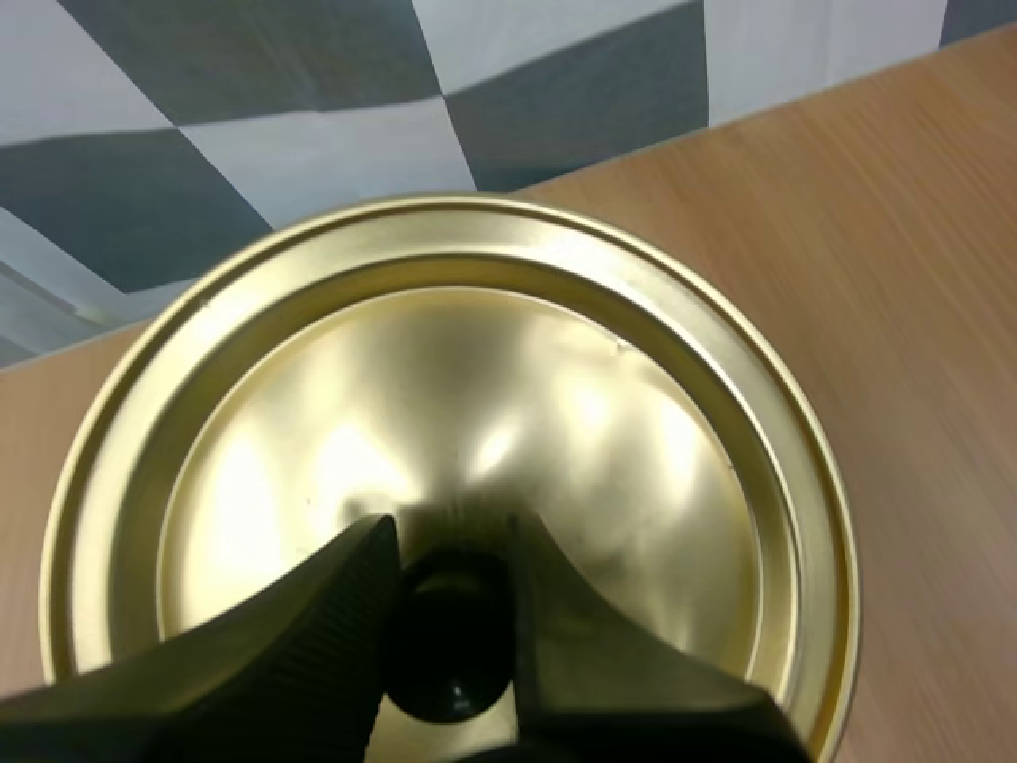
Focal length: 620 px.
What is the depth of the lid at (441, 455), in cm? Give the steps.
Actual span: about 17.1 cm
Edge pixels: (85, 418), (842, 497)
Apparent span = sqrt((842 - 85)^2 + (497 - 418)^2) = 761 px
Depth = focal length * actual span / apparent span = 620 * 17.1 / 761 = 13.9 cm
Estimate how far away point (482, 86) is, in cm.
34.6
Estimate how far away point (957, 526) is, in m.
0.283
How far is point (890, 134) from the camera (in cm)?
37.7
